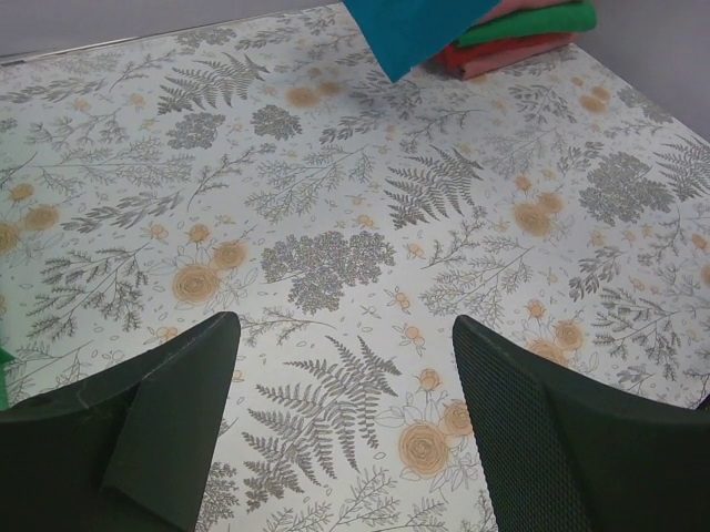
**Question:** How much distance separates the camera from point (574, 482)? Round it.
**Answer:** Around 3 inches

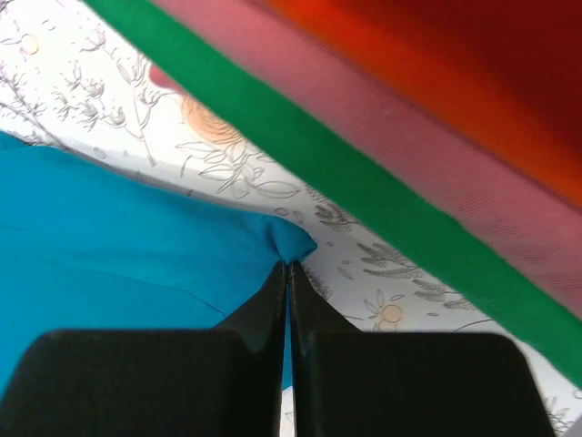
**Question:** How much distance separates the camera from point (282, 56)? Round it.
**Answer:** Around 3 inches

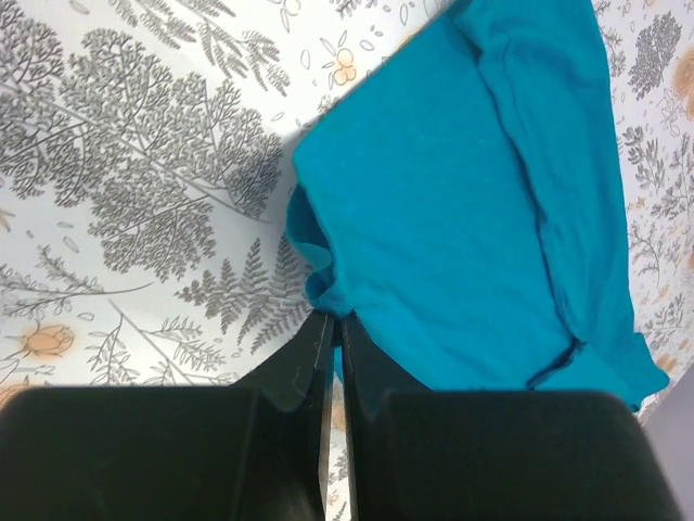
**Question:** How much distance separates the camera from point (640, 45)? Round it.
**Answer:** Around 13 inches

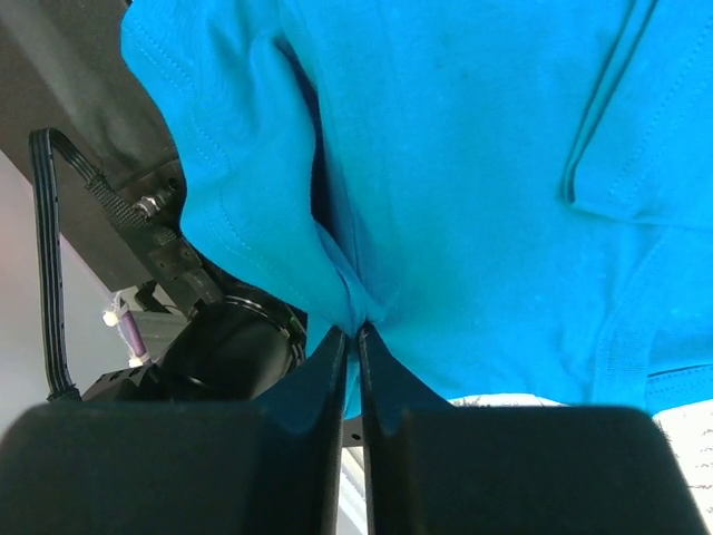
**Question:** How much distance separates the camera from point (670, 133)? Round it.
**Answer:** Around 5 inches

